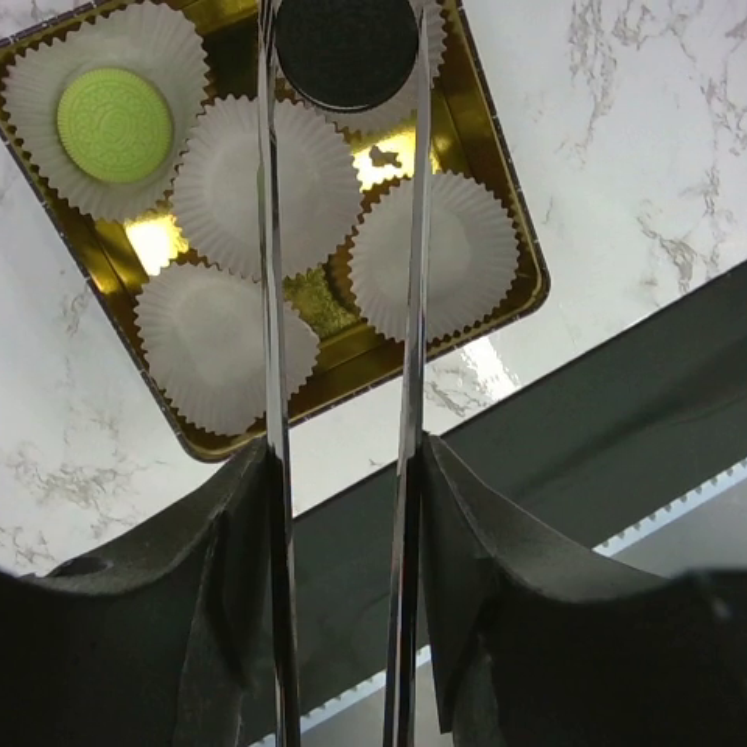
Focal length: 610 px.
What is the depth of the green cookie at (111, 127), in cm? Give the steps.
Real span ≈ 4.4 cm
Endpoints: (76, 163), (153, 86)
Span in pixels = √((153 − 76)² + (163 − 86)²) = 109 px
Distance = focal length × real span ÷ span in pixels = 610 × 4.4 ÷ 109 = 24.6 cm
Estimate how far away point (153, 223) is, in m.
0.27
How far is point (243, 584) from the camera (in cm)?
9.9
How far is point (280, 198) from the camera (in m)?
0.25
